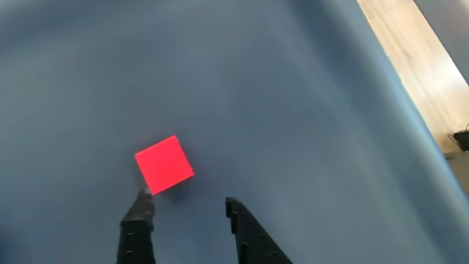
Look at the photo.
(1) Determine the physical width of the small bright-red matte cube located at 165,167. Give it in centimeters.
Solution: Roughly 2.9 cm.
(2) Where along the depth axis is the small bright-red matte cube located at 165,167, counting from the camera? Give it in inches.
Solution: About 6.6 in from the camera.
